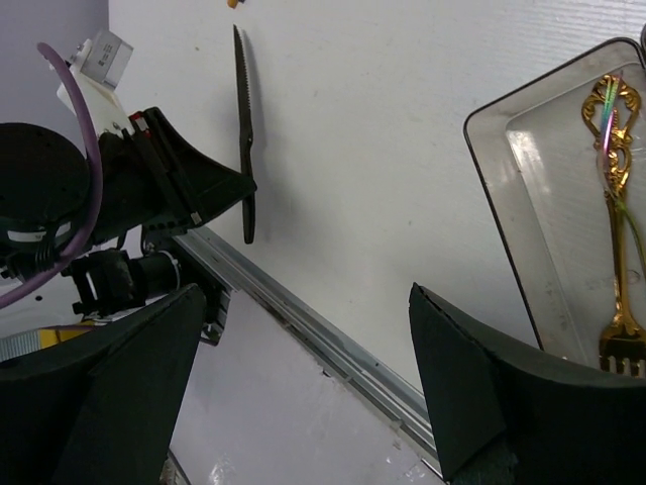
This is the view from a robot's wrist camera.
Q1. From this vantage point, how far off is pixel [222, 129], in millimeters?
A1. 459 mm

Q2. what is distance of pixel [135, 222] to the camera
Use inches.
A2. 12.2 in

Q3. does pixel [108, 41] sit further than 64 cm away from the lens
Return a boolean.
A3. false

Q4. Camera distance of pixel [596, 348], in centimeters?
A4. 24.3 cm

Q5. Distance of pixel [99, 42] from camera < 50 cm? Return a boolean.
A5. true

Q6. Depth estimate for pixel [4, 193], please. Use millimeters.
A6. 193 mm

